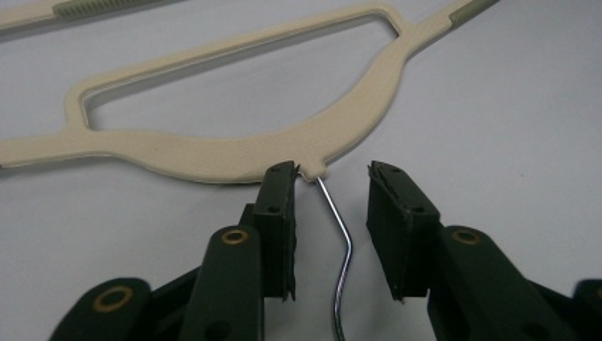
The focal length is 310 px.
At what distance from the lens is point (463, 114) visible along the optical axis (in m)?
0.134

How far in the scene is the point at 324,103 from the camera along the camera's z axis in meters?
0.133

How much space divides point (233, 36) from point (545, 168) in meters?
0.148

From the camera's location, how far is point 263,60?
5.62 inches

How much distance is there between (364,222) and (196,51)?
0.106 metres

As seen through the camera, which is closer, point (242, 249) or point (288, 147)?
point (242, 249)

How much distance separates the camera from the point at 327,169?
0.387 ft

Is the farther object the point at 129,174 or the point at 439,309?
the point at 129,174

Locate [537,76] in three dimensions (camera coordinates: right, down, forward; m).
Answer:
(0.112, -0.045, 0.145)

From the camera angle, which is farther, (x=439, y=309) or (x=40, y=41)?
(x=40, y=41)

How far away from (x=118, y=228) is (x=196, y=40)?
0.093 metres

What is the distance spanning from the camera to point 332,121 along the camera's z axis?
125 mm

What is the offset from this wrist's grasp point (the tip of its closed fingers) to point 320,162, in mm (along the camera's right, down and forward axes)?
(-2, -10, 3)

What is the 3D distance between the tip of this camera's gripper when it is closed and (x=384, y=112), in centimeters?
4.3

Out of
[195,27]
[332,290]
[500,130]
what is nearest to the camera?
[332,290]

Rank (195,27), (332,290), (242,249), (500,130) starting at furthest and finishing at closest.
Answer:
(195,27) → (500,130) → (332,290) → (242,249)

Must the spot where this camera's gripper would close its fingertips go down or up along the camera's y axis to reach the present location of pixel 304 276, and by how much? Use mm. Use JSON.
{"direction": "down", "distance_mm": 27}

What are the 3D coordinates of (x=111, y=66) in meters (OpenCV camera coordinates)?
(-0.085, -0.047, 0.138)

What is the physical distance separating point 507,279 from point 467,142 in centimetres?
8.3

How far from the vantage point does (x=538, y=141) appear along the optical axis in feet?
0.423

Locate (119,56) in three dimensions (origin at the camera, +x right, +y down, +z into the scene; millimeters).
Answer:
(-83, -53, 140)

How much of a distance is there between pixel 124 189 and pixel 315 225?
0.071 meters

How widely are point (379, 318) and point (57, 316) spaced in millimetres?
99

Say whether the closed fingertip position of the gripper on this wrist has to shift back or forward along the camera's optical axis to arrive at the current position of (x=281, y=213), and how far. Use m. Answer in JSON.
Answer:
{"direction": "back", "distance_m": 0.044}

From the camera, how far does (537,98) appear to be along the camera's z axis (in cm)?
13.9

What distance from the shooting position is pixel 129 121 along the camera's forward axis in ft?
0.409

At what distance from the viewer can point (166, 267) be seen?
0.330 ft
